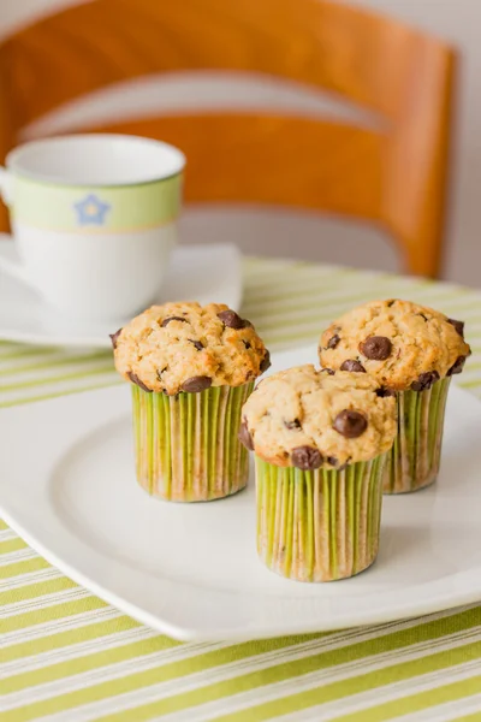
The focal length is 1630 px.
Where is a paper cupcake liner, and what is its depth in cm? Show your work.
Position in the image: (319, 519)
Opposite edges: (257, 532), (380, 507)
Size in pixels = sqrt((380 - 257)^2 + (532 - 507)^2) = 126 px
Real size: about 4.7 cm
Distance = focal length * real size / size in pixels = 1630 * 4.7 / 126 = 60.8 cm
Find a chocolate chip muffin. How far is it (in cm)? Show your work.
Position in the image: (319, 468)
Opposite edges: (319, 579), (321, 370)
Size in pixels = sqrt((321 - 319)^2 + (579 - 370)^2) = 209 px
Real size: about 7.8 cm
Distance = focal length * real size / size in pixels = 1630 * 7.8 / 209 = 60.8 cm
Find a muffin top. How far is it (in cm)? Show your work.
Position in the image: (189, 348)
Opposite edges: (113, 347), (266, 349)
Size in pixels = sqrt((266 - 113)^2 + (349 - 347)^2) = 153 px
Real size: about 6.3 cm
Distance = focal length * real size / size in pixels = 1630 * 6.3 / 153 = 67.1 cm
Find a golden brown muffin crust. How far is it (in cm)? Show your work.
Position in the image: (318, 419)
Opposite edges: (243, 419), (395, 418)
Size in pixels = sqrt((395 - 243)^2 + (419 - 418)^2) = 152 px
Real size: about 5.7 cm
Distance = focal length * real size / size in pixels = 1630 * 5.7 / 152 = 61.1 cm
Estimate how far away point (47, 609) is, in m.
0.613
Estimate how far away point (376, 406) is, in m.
0.615
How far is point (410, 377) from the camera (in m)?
0.666
